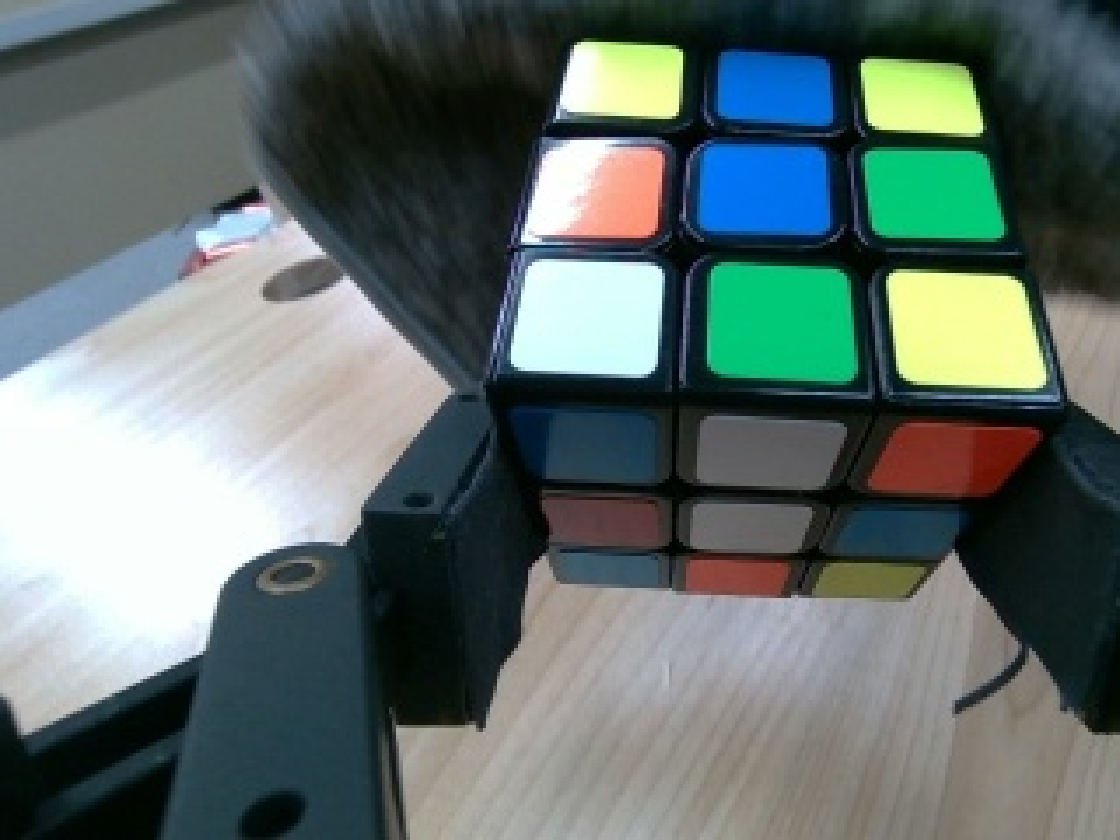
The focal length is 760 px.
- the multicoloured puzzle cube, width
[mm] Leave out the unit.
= 59
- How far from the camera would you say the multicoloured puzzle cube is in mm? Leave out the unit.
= 79
